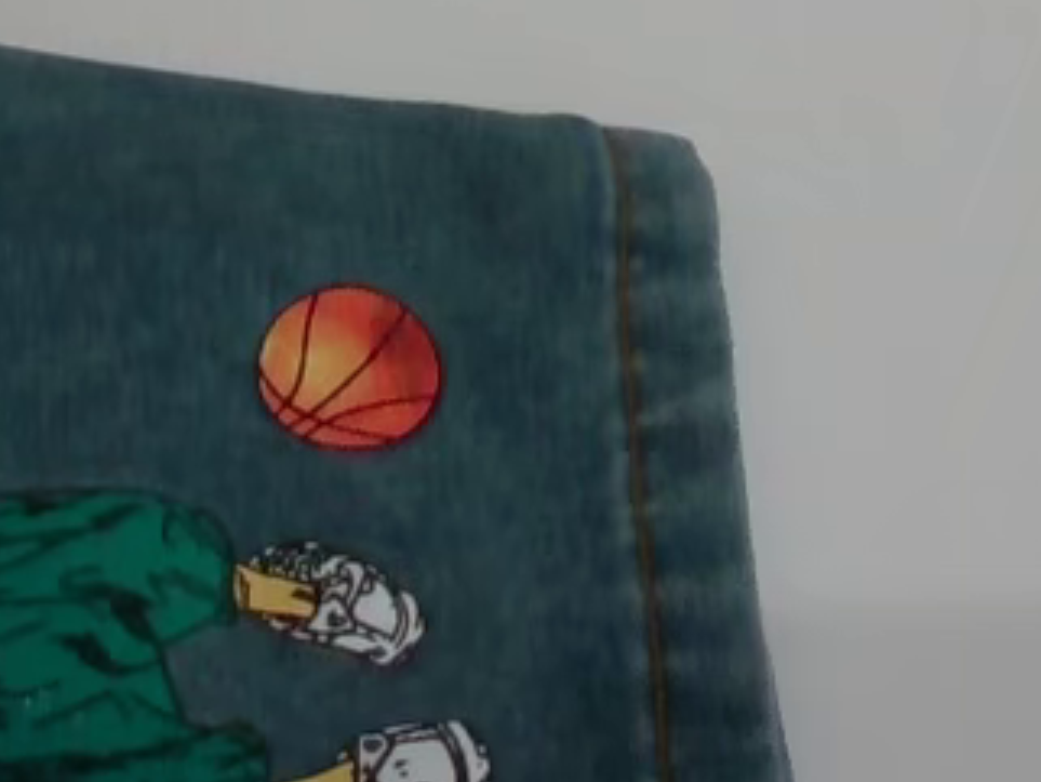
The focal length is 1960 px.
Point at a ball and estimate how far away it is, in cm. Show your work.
Pixel: (351, 368)
Endpoints: (257, 368), (439, 368)
Span in the image = 439 - 257 = 182 px
Actual span: about 2.7 cm
Distance = focal length * actual span / span in the image = 1960 * 2.7 / 182 = 29.1 cm
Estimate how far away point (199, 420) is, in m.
0.28
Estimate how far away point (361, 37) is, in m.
0.33
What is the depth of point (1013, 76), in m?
0.34
